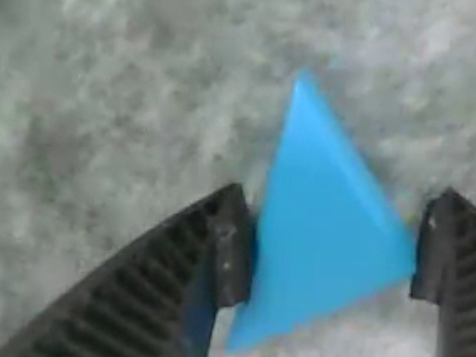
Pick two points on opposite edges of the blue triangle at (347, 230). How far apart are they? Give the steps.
Actual span ≈ 2.6 cm
Edges: (262, 210), (415, 247)
Span in pixels = √((415 - 262)² + (247 - 210)²) = 157 px
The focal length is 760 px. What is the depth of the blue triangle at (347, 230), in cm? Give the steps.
Depth = focal length · actual span / span in pixels = 760 · 2.6 / 157 = 12.6 cm
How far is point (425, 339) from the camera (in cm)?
13.6
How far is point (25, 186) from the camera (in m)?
0.129
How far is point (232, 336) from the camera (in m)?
0.135
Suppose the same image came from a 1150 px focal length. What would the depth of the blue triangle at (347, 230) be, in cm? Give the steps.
Depth = focal length · actual span / span in pixels = 1150 · 2.6 / 157 = 19.0 cm
